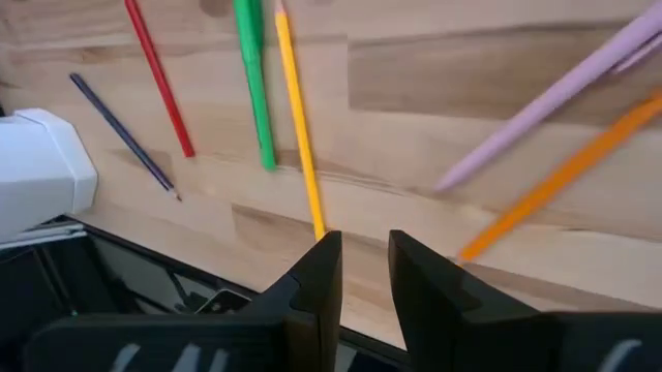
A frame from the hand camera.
### What horizontal-and-vertical displacement aligns the gripper with the pale pink pen near column 635, row 41 in meters? Roughly is fine.
right 0.11 m; up 0.06 m

### For the TCP to reach the orange pencil near column 622, row 130, what translation is needed in the TCP frame in meters? Roughly is fine.
right 0.11 m; up 0.03 m; forward 0.05 m

### Tool tip moves 0.1 m along its heading. Still short of the pale pink pen near column 635, row 41 afterwards? Return a boolean.
false

### how much do we shift the wrist sideways to center the fingers on the yellow pencil near column 281, row 16
Use meters. Roughly is fine.
left 0.04 m

### Determine the lateral and vertical displacement of the end effector required to align it with the green pen near column 249, row 16 in the tool frame. Use meters. Roughly is fine.
left 0.07 m; up 0.08 m

### In the wrist camera, up or down from the end effector centerline, how far is the yellow pencil near column 281, row 16 in meters? Roughly is fine.
up 0.08 m

